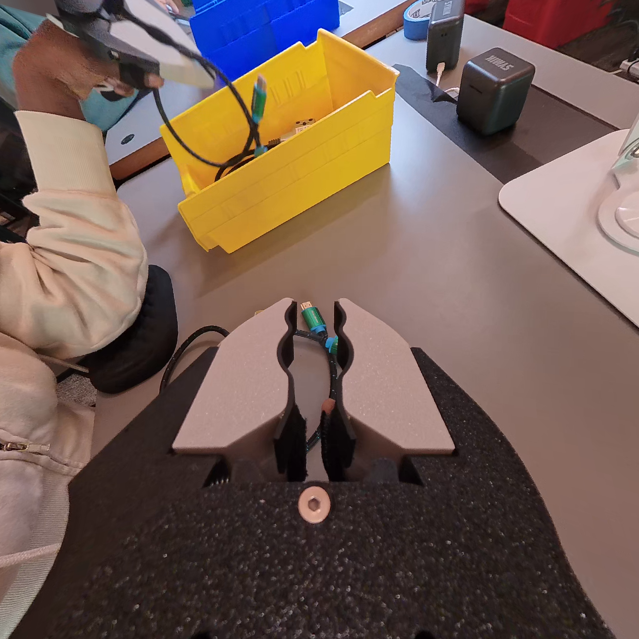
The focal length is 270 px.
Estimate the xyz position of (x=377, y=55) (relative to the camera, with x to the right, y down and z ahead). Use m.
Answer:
(0.110, -0.504, 0.511)

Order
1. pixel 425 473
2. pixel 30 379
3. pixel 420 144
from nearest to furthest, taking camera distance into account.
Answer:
pixel 425 473 → pixel 30 379 → pixel 420 144

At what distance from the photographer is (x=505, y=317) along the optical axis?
0.248 m

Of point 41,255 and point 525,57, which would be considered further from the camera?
point 525,57

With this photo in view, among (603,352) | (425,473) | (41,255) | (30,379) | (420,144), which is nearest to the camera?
(425,473)

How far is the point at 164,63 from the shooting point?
26.8 cm

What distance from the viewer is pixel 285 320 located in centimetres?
10.8

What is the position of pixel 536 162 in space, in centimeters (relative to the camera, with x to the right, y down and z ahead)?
(25.1, -18.1, 30.9)

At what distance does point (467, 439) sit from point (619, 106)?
0.481 meters

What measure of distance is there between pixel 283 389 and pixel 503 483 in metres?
0.056

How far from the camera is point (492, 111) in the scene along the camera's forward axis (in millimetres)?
319

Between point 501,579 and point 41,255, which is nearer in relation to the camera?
point 501,579

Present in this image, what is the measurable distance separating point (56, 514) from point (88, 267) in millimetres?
258

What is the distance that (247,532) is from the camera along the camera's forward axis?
0.152 feet

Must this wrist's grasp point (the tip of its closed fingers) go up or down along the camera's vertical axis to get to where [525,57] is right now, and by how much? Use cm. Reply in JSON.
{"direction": "up", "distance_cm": 37.4}

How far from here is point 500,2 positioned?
177.5 cm

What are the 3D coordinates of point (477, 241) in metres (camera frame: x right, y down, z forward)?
(0.170, -0.084, 0.288)

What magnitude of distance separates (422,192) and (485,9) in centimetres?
257.8

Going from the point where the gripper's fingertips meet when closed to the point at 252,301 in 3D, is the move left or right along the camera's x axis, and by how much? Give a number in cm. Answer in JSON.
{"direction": "left", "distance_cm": 8.4}

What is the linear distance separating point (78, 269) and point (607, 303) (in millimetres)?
518

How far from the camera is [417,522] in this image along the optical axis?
0.048 meters

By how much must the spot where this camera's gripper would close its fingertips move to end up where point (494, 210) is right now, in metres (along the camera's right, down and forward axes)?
(0.196, -0.113, 0.154)

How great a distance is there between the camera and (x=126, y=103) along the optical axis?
0.661 meters

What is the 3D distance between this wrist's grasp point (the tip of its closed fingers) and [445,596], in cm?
11.8

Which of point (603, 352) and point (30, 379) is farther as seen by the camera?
point (30, 379)

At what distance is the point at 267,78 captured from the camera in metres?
0.403

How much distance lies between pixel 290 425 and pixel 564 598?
0.211 m
